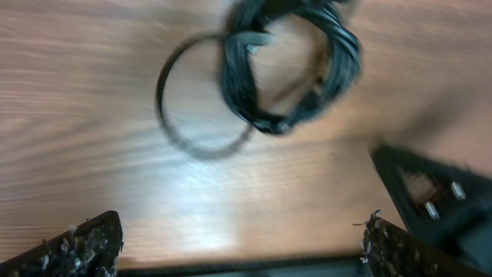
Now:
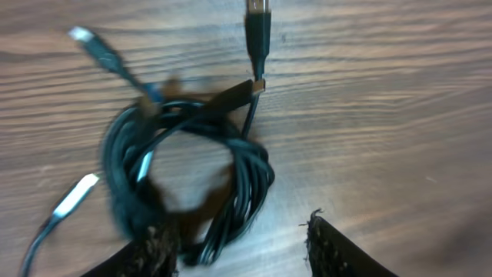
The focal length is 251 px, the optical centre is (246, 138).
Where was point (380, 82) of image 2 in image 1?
[438, 13]
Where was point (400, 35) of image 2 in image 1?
out of view
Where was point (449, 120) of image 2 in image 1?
[471, 57]
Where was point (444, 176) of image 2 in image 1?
[450, 102]
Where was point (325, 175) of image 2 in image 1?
[373, 82]
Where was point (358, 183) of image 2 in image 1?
[392, 94]
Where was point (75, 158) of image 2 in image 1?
[187, 23]
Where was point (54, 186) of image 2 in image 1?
[162, 45]
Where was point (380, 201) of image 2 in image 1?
[402, 113]
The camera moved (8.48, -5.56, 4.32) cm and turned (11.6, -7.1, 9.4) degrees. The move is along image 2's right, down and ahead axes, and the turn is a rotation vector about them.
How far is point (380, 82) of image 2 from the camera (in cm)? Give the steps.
In image 1: (438, 13)
Lens distortion: small
Corrected for the turn = (438, 13) rotated by (-11.6, 7.1, -9.4) degrees = (451, 31)
Shift in x = 451 - 380 = 71 px
Pixels from centre = 451 - 246 = 205 px
Depth = (focal length × move right - pixels from centre × move ahead) / shift = (251 × 8.48 - 205 × 4.32) / 71 = (2128.48 - 885.6) / 71 = 1242.88 / 71 = 17.5 cm
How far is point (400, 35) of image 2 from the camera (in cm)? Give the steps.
In image 1: out of view, so can't triangulate
Estimated depth ≈ 16.7 cm
